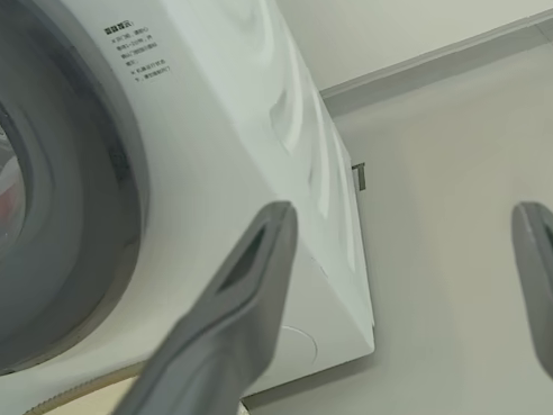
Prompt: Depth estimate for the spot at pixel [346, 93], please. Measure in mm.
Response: 1203

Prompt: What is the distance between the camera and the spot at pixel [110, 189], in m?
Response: 0.458

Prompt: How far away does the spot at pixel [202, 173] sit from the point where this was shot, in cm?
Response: 49.0

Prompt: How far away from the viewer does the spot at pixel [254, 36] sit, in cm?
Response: 64.6

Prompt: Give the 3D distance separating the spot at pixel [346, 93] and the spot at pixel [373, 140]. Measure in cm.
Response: 17.6

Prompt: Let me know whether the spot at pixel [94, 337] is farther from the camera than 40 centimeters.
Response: yep

